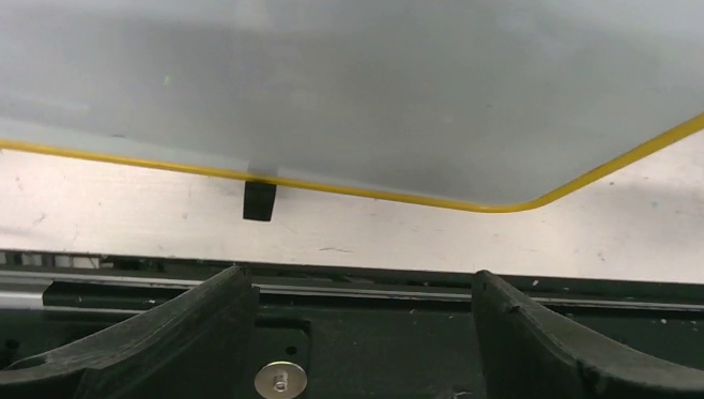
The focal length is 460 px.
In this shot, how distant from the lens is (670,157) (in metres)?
0.25

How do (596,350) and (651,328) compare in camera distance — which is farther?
(651,328)

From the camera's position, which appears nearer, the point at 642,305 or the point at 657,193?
the point at 657,193

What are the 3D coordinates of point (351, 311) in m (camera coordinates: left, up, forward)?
(0.000, -0.065, 0.265)

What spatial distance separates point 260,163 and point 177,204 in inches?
2.61

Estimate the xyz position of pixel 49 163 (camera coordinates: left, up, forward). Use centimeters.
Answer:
(13.7, 1.6, 21.7)

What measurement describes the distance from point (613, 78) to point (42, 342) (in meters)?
0.28

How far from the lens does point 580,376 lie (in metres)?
0.07

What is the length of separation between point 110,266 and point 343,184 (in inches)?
5.33

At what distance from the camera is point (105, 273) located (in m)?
0.25

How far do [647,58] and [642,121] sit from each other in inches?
1.25

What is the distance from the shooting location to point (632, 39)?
0.318 ft

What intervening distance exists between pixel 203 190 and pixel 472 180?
128 millimetres

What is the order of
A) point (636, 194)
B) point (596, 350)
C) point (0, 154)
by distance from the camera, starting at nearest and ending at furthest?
point (596, 350)
point (0, 154)
point (636, 194)

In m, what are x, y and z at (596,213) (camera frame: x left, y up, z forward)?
(-0.140, -0.008, 0.257)

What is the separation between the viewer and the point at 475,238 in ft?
0.84

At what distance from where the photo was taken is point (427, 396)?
0.29 metres

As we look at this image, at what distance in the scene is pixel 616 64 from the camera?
4.16 inches

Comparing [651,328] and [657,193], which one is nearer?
[657,193]

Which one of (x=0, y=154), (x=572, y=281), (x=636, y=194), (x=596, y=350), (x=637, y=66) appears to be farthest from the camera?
(x=572, y=281)

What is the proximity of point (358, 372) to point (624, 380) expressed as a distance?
0.24 meters

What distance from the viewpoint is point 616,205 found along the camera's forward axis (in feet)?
0.84

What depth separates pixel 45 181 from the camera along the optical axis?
0.22 m
